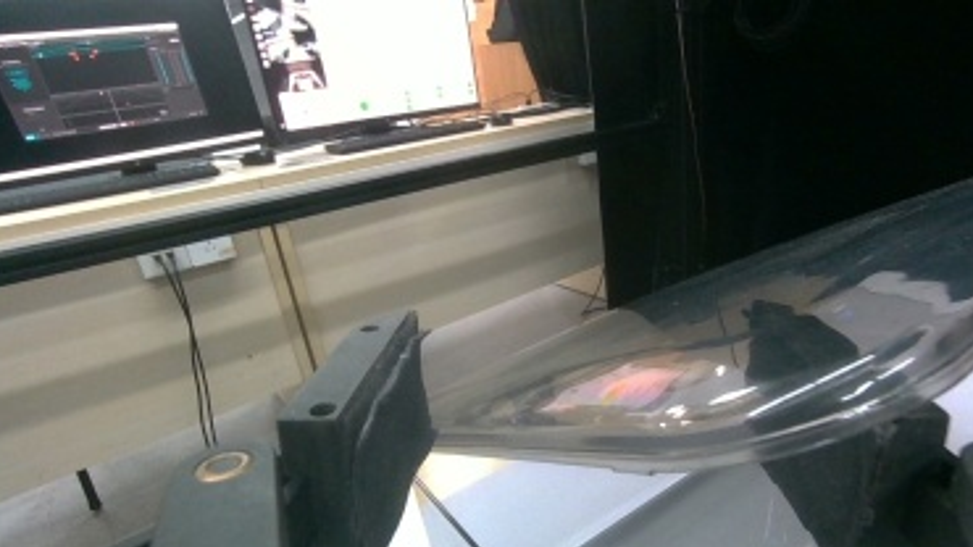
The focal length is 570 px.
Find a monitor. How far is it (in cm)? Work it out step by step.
Location: (364, 61)
Opposite edges: (262, 72), (468, 46)
Size in pixels = sqrt((468 - 262)^2 + (72 - 46)^2) = 208 px
True size: about 57.7 cm
Distance from the camera = focal length * true size / size in pixels = 570 * 57.7 / 208 = 158.1 cm
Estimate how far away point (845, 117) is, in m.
1.087
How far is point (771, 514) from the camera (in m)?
0.277
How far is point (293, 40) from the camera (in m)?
1.438
